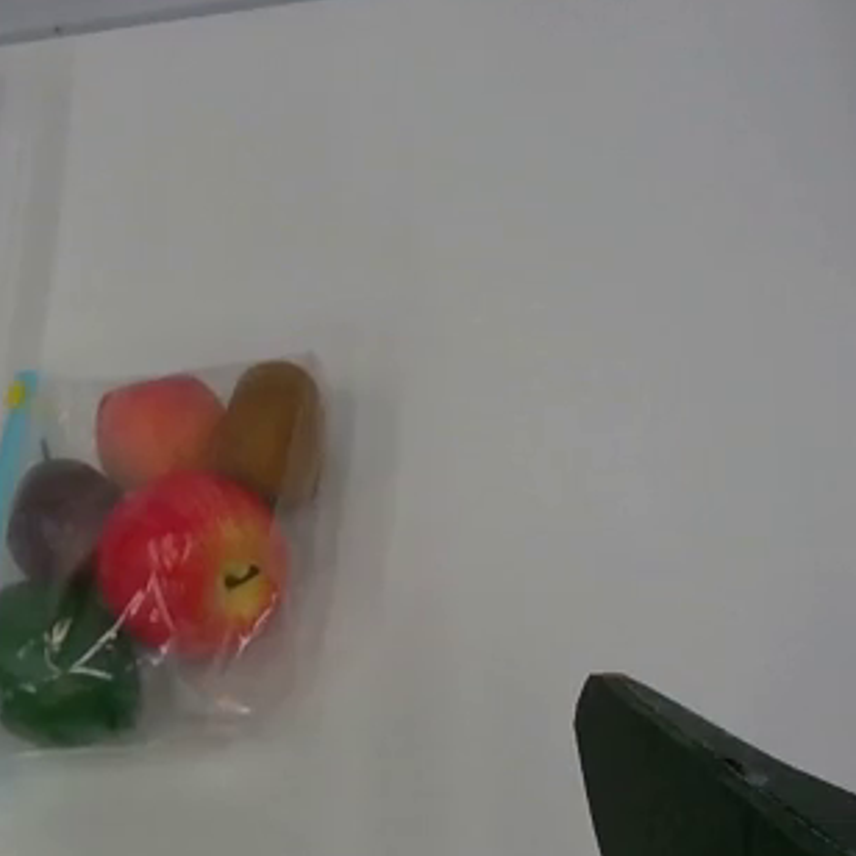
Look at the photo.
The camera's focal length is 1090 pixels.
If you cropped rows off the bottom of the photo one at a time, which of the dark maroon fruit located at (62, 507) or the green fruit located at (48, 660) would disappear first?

the green fruit

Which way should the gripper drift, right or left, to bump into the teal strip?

left

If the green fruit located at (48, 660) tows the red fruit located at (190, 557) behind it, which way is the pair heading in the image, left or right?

left

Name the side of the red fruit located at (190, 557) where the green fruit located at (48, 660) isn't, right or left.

right

